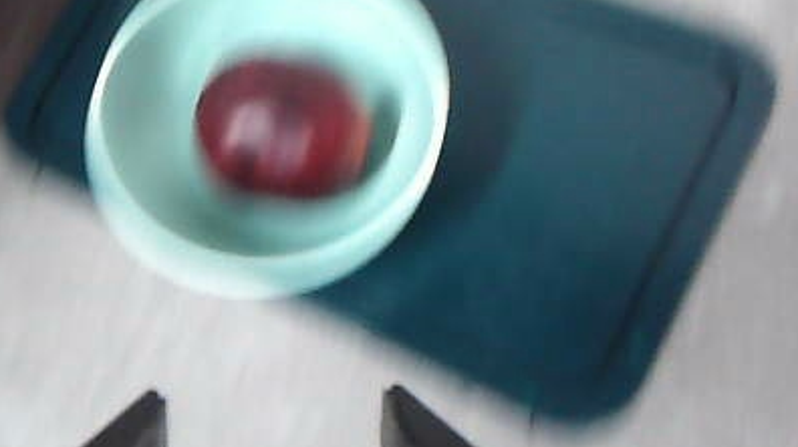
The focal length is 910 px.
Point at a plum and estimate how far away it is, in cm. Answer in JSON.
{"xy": [283, 127], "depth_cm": 29.5}
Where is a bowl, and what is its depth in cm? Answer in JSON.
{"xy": [138, 174], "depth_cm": 32.2}
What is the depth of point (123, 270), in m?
0.359
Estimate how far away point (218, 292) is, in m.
0.349
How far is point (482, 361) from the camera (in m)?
0.319
